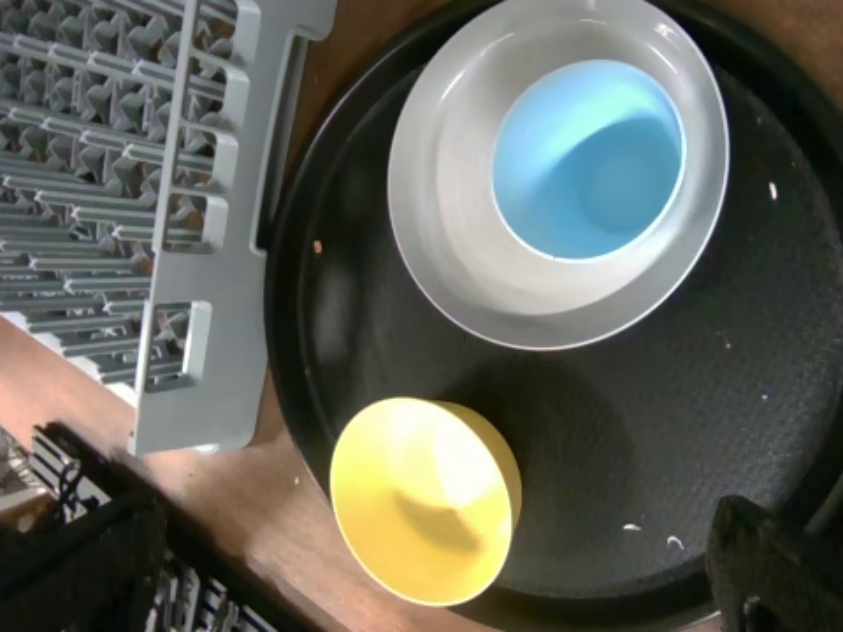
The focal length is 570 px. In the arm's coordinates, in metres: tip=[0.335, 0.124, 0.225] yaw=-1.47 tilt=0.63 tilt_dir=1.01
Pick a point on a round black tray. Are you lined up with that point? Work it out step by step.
Round black tray: at (727, 401)
Going straight down, the gripper lands at: (657, 360)
Offset right in the image ≈ 0.034 m
Offset up in the image ≈ -0.019 m
Image right, in the arm's axes = (cos(yaw), sin(yaw)) = (cos(-1.47), sin(-1.47)) = (0.101, -0.995)
Image up, in the arm's axes = (-sin(yaw), cos(yaw)) = (0.995, 0.101)
Move = offset right × image right + offset up × image up = 0.034 × (0.101, -0.995) + (-0.019) × (0.995, 0.101) = (-0.015, -0.036) m
New position = tip + move = (0.335, 0.124) + (-0.015, -0.036) = (0.320, 0.088) m
Length of the move = √((-0.015)² + (-0.036)²) = 0.039 m
Lined up (within 0.02 m)? 0.039 ≥ 0.02, so no
